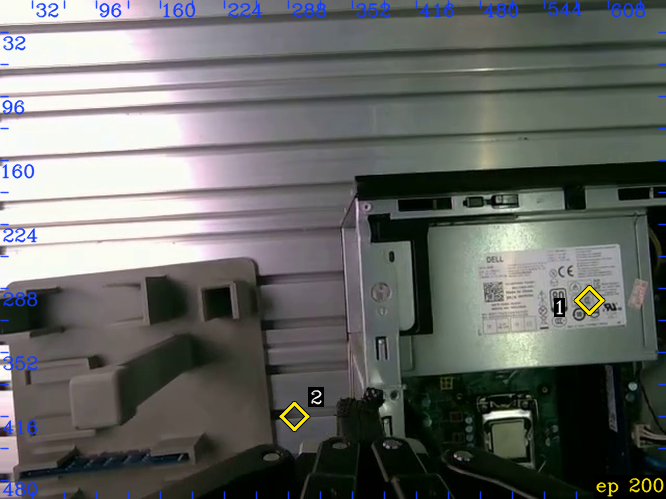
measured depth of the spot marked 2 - 36.3 cm
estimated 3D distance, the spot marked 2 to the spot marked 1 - 25.4 cm
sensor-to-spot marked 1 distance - 21.3 cm
